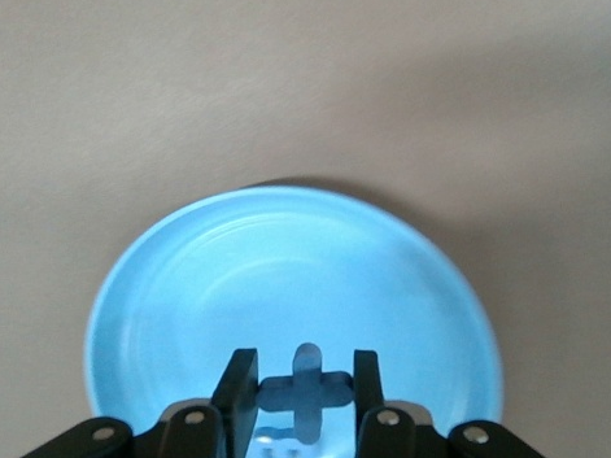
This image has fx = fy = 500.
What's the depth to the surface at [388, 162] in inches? 9.3 inches.
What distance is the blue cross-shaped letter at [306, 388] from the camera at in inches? 5.8 inches.
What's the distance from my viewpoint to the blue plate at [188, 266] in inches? 10.1 inches.
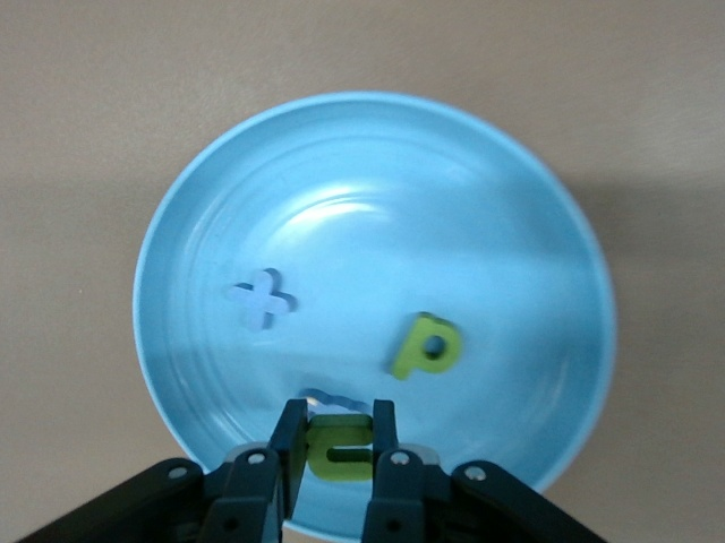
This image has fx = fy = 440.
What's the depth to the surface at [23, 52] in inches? 7.8 inches.
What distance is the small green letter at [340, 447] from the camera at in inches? 6.0 inches.
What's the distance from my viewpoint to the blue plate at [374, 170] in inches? 7.3 inches.
